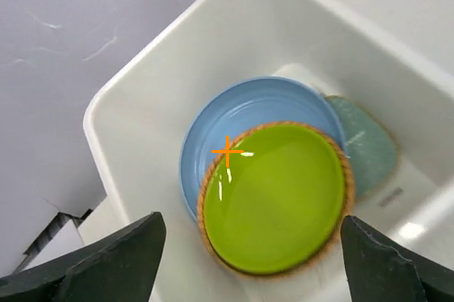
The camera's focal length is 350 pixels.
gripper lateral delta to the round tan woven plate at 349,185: 83 millimeters right
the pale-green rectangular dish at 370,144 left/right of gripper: Right
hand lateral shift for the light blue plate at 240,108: 27 millimeters left
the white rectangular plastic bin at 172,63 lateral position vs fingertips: 107 millimeters left
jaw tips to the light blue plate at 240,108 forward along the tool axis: 250 millimeters
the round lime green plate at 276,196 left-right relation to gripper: Right
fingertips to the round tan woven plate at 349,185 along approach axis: 128 millimeters
